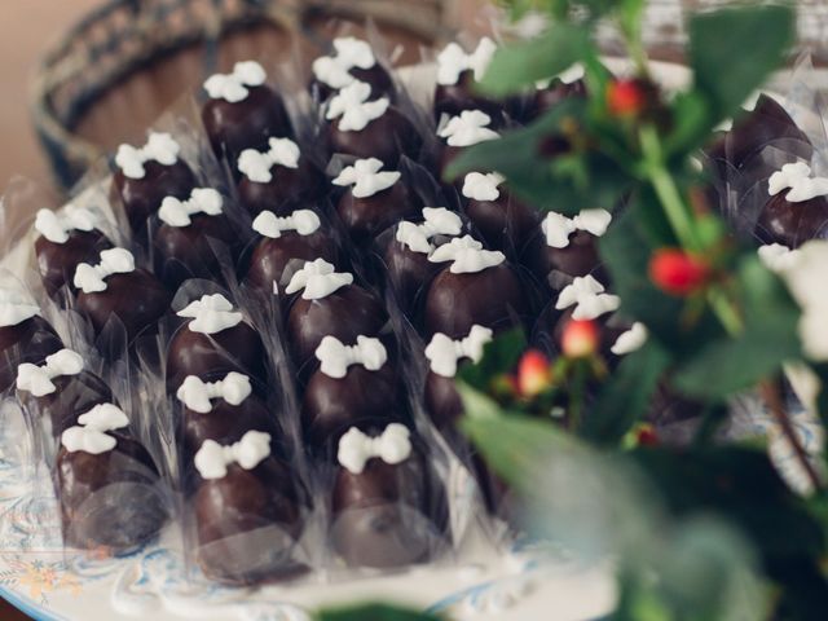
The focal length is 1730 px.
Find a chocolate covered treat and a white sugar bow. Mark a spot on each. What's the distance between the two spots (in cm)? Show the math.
Chocolate covered treat: at (246, 511), depth ≈ 47.0 cm
White sugar bow: at (232, 454), depth ≈ 47.9 cm
Offset across the image ≈ 1.5 cm
Depth offset = 47.9 - 47.0 = 0.9 cm
Total distance = sqrt(offset across the image^2 + depth offset^2) = sqrt(1.5^2 + 0.9^2) = 1.7 cm
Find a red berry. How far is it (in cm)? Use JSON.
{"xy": [678, 272], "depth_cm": 33.6}
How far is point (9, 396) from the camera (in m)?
0.545
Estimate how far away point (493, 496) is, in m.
0.476
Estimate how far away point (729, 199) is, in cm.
56.2
